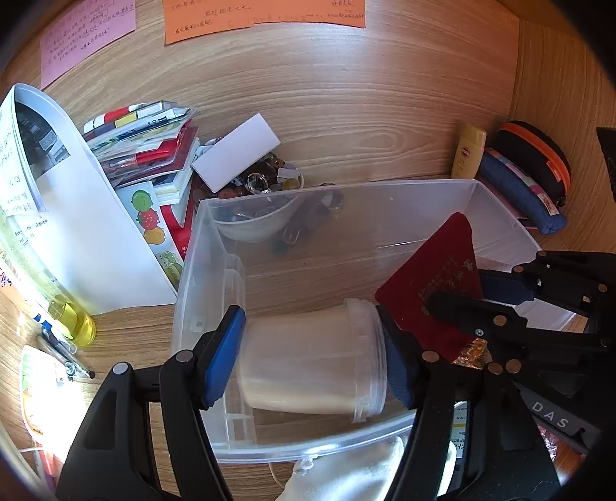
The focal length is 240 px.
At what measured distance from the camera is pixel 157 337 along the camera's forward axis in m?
0.165

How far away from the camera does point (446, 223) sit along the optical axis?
0.410 ft

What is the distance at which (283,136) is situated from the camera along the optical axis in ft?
0.800

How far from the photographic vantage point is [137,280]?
0.162m

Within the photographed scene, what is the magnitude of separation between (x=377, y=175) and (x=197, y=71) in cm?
26.2

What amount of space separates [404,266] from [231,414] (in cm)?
14.0

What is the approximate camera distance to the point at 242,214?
0.584 ft

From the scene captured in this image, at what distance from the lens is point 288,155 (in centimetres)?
26.1

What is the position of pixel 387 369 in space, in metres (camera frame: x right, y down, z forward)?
(0.032, 0.048, 0.083)

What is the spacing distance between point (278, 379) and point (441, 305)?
0.092 metres

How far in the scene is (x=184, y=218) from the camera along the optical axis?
0.572ft

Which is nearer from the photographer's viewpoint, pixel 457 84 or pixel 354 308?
pixel 354 308

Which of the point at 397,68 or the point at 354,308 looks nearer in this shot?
the point at 354,308

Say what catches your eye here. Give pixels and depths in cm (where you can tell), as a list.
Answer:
- clear rectangular plastic storage bin (500, 215)
- orange paper note (261, 14)
- pink paper note (84, 34)
- blue fabric pencil case (519, 189)
- orange zip (535, 158)
- yellow tube (467, 152): 26.7 cm

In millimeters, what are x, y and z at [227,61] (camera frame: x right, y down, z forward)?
(-80, -186, 168)

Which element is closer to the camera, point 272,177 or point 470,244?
point 470,244

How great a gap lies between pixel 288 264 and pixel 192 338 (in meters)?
0.126

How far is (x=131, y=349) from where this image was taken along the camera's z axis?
6.06 inches
